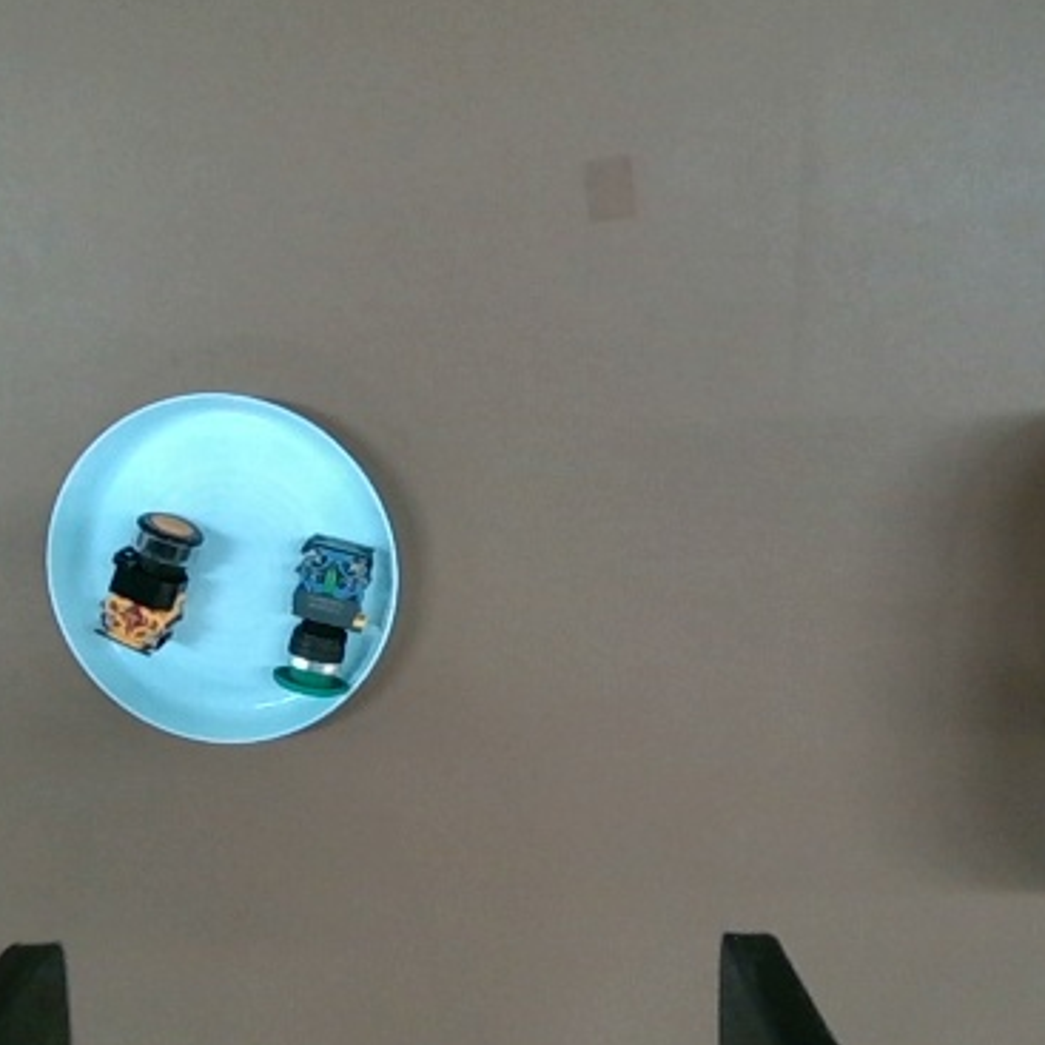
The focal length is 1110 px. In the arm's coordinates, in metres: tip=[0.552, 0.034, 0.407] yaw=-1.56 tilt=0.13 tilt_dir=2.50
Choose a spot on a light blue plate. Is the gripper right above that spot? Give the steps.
Light blue plate: pixel (223, 459)
Going straight down, the gripper lands at: (513, 508)
Error right in the image ≈ -0.152 m
Error up in the image ≈ 0.027 m
Image right, in the arm's axes = (cos(yaw), sin(yaw)) = (cos(-1.56), sin(-1.56)) = (0.011, -1.000)
Image up, in the arm's axes = (-sin(yaw), cos(yaw)) = (1.000, 0.011)
Move = error right × image right + error up × image up = -0.152 × (0.011, -1.000) + 0.027 × (1.000, 0.011) = (0.025, 0.152) m
Target = tip + move = (0.552, 0.034) + (0.025, 0.152) = (0.577, 0.186) m
Distance to move = √(0.025² + 0.152²) = 0.154 m
Lined up (within 0.02 m)? 0.154 ≥ 0.02, so no
